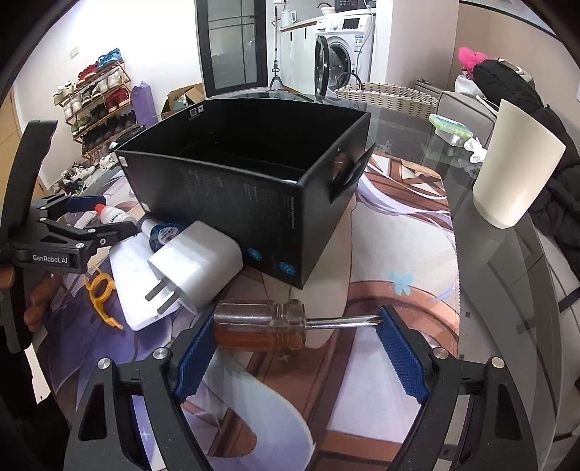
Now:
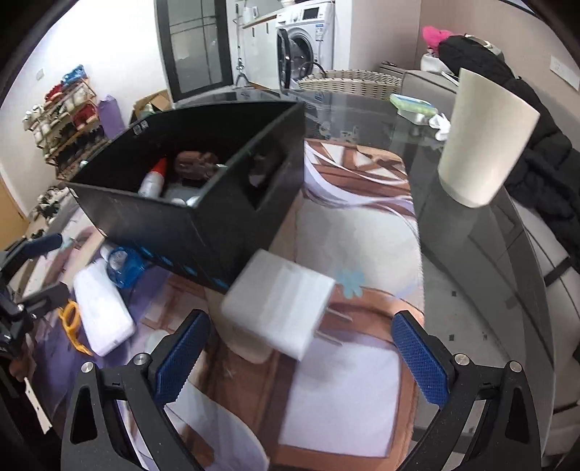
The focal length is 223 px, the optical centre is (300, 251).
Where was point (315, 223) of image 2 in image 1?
[369, 225]
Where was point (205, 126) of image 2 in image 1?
[267, 120]
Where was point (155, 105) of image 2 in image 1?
[190, 97]
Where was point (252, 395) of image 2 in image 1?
[306, 380]
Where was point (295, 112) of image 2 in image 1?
[365, 119]
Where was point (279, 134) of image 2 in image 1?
[353, 139]
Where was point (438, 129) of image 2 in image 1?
[471, 152]
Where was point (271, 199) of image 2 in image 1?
[339, 197]
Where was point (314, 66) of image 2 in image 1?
[352, 76]
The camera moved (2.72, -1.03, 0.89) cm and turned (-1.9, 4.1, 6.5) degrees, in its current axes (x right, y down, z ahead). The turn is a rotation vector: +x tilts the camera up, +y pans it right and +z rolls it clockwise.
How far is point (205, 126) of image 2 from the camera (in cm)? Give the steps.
In image 1: (267, 120)
Lens distortion: too large to triangulate
Estimated depth ~ 16.2 cm
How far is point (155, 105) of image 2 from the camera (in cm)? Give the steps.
In image 1: (190, 97)
Lens distortion: too large to triangulate
Estimated depth ~ 116.7 cm
